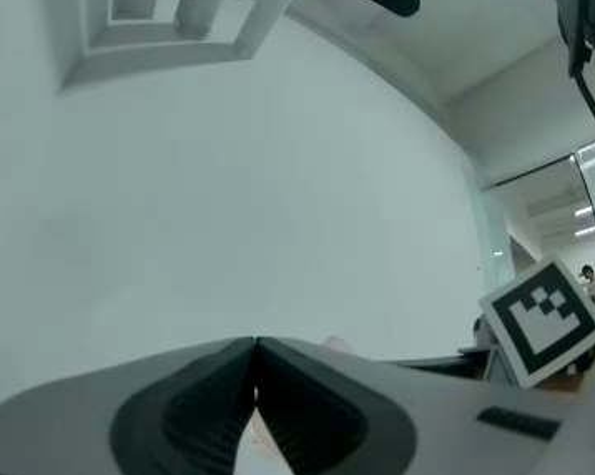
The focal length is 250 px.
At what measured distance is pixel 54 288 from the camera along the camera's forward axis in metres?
0.351

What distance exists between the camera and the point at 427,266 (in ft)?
3.720

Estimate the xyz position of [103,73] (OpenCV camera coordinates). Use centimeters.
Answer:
(-51.2, -44.7, 47.1)

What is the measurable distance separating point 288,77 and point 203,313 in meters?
0.900

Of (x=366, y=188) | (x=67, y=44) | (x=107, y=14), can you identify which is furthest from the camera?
(x=366, y=188)

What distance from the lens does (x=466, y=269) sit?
4.661 ft

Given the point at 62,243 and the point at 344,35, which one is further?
the point at 344,35

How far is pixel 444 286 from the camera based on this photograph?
1.204m

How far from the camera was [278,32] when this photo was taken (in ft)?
3.074

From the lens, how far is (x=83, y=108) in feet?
1.417

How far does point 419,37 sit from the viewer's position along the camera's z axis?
1.885 m

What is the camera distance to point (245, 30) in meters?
0.700

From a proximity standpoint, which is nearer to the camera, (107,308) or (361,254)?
(107,308)

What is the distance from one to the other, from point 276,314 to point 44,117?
0.770 meters

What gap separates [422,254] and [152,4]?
57.65 inches

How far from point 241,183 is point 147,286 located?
35.7 cm

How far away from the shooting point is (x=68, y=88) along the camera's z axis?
0.410m

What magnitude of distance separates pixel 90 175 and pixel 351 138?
0.940 metres

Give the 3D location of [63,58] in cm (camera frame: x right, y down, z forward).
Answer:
(-55.7, -44.1, 36.1)

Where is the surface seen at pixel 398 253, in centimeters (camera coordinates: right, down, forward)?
(40.6, 6.6, 100.6)

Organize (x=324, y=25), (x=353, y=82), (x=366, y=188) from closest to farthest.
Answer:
(x=366, y=188) → (x=353, y=82) → (x=324, y=25)

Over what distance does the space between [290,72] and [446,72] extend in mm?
2384
